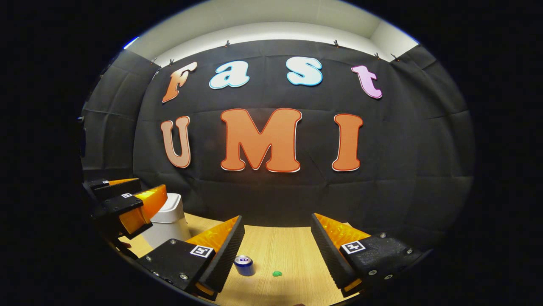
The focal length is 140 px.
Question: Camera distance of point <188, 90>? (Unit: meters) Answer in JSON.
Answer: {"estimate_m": 0.585}

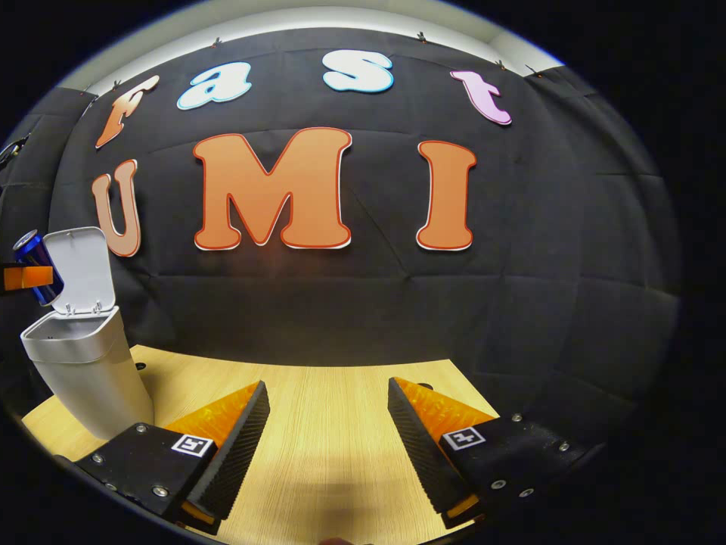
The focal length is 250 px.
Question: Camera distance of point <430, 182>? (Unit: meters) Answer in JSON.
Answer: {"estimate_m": 0.521}

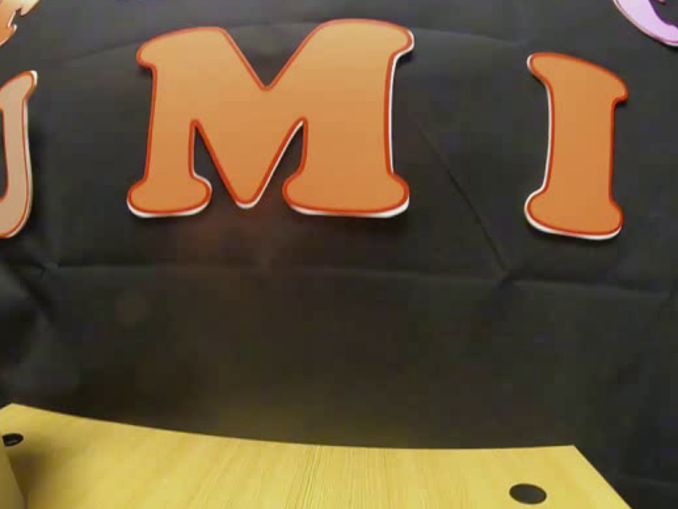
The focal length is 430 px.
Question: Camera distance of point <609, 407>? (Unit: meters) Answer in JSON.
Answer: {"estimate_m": 0.539}

